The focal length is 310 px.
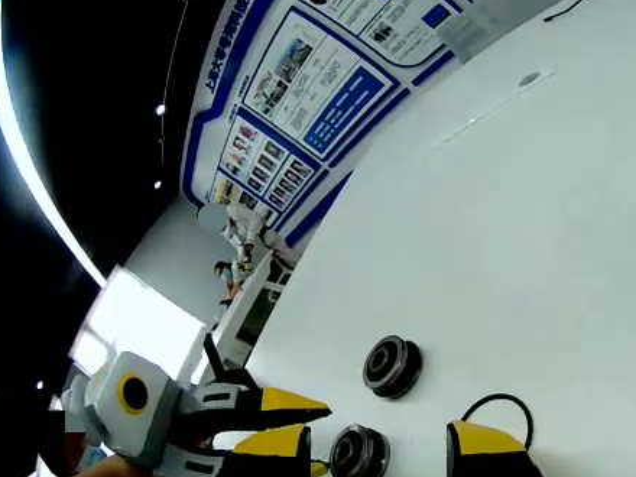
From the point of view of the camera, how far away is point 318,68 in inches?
85.99

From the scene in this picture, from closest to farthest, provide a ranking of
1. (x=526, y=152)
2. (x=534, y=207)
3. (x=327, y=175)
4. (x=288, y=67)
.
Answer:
(x=534, y=207) < (x=526, y=152) < (x=288, y=67) < (x=327, y=175)

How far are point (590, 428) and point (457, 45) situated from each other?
107.0 cm

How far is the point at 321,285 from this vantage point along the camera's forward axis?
1.678ft

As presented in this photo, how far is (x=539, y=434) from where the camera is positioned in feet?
0.267

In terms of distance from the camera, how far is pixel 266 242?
8.049 ft

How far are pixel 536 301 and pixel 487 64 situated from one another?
0.687 m

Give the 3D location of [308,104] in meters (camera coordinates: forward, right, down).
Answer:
(2.482, -0.123, -1.157)

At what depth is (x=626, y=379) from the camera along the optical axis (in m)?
0.061

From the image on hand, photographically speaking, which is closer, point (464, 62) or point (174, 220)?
point (464, 62)

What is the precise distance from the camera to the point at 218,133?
10.300ft

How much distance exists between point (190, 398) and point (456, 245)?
0.247 metres

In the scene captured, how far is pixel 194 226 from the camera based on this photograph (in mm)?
4359

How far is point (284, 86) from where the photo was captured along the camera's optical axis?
95.34 inches

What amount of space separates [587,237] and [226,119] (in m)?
3.283

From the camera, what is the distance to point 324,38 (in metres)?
1.954

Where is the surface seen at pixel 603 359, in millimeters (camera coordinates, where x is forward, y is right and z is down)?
(76, 114, 46)

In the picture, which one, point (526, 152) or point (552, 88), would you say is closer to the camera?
point (526, 152)

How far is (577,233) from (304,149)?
2.907 metres

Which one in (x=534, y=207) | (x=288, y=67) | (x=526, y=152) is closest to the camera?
(x=534, y=207)

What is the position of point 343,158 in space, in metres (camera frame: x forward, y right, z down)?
(2.794, 0.214, -0.752)

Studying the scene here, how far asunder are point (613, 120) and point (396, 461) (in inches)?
11.40
